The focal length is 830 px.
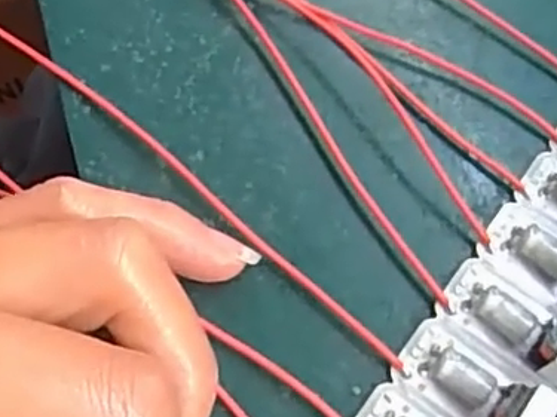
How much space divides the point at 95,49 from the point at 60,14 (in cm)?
1.4

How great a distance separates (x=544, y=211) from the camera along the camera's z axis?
17.3 cm

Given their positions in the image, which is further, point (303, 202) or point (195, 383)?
point (303, 202)

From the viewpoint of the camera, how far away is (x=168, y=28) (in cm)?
18.6

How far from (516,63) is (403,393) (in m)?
0.080

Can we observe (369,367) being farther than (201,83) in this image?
No

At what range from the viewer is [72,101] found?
18.1 cm

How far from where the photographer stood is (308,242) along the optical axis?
0.171 metres

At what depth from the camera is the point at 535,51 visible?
0.187 meters

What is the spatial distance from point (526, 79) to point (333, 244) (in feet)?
0.199

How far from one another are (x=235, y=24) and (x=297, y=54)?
1.6cm

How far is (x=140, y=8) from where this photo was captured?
0.189m

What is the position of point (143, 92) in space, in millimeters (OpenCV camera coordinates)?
(-30, -26, 182)

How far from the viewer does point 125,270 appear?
0.136 meters

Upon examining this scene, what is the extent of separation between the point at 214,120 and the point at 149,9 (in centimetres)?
3.3

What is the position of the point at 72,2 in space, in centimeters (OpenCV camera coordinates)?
(-4.9, -4.9, 19.0)

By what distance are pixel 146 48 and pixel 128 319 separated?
72 mm

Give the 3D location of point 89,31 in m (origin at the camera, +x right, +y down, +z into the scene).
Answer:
(-0.043, -0.041, 0.185)

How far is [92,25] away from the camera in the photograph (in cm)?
18.6

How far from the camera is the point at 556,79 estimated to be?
18.7 cm
